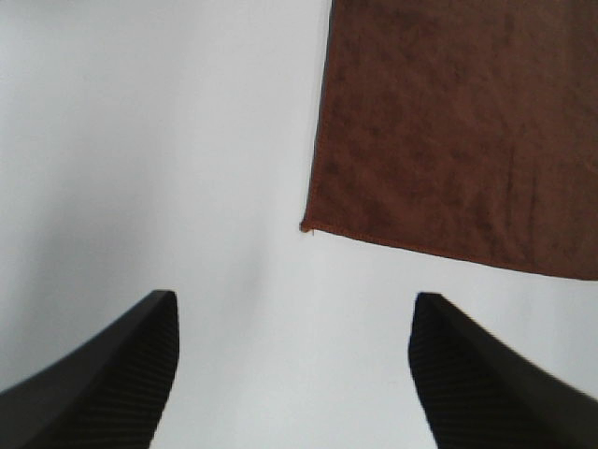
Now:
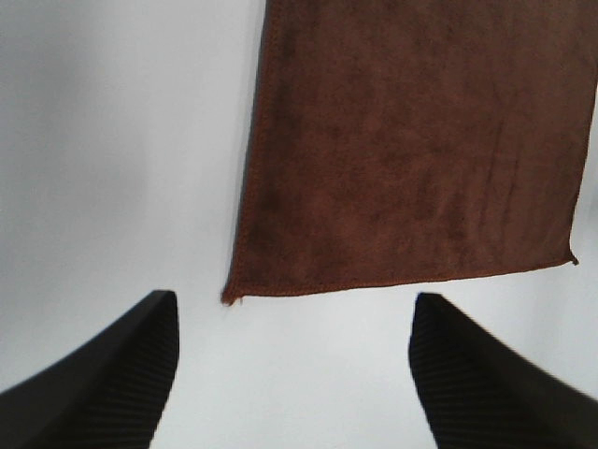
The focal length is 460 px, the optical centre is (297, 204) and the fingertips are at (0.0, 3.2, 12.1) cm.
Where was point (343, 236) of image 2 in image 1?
[386, 204]
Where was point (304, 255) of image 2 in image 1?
[357, 211]
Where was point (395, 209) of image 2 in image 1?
[427, 193]
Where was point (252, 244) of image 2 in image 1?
[320, 194]
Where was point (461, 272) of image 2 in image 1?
[493, 260]
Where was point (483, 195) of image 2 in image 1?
[506, 200]
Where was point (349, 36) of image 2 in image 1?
[381, 73]
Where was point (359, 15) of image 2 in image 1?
[387, 61]
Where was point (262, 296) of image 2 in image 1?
[328, 233]
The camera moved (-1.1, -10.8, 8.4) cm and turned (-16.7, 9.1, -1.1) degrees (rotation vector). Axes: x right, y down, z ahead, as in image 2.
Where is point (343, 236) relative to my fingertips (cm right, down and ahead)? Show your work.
In image 1: (386, 204)
Lens distortion: small
Corrected for the turn = (386, 204) rotated by (16.7, -9.1, 1.1) degrees = (315, 68)
Disparity in y = 68 - 236 = -168 px
Pixels from centre = 68 - 204 = -136 px
Depth = (focal length * move down - pixels from centre * move ahead) / disparity = (460 * (-10.8) - (-136) * 8.4) / (-168) = (-4968 - (-1142.4)) / (-168) = -3825.6 / (-168) = 22.8 cm
Right of the camera = (x - centre x) * depth / focal length = (343 - 297) * 22.8 / 460 = 2.3 cm
Down from the camera = (y - centre y) * depth / focal length = (236 - 204) * 22.8 / 460 = 1.6 cm
From the fingertips = (right, down, depth) - fingertips = (2.3, 1.6, 22.8) - (0.0, 3.2, 12.1) = (2.3, -1.6, 10.7) cm
Between the fingers? no
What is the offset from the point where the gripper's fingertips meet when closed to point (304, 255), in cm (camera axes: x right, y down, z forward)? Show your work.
In image 1: (357, 211)
Lens distortion: small
Corrected for the turn = (357, 211) rotated by (16.7, -9.1, 1.1) degrees = (285, 74)
Disparity in y = 74 - 255 = -181 px
Pixels from centre = 74 - 204 = -130 px
Depth = (focal length * move down - pixels from centre * move ahead) / disparity = (460 * (-10.8) - (-130) * 8.4) / (-181) = (-4968 - (-1092)) / (-181) = -3876 / (-181) = 21.4 cm
Right of the camera = (x - centre x) * depth / focal length = (304 - 297) * 21.4 / 460 = 0.3 cm
Down from the camera = (y - centre y) * depth / focal length = (255 - 204) * 21.4 / 460 = 2.4 cm
From the fingertips = (right, down, depth) - fingertips = (0.3, 2.4, 21.4) - (0.0, 3.2, 12.1) = (0.3, -0.8, 9.3) cm
Between the fingers? no
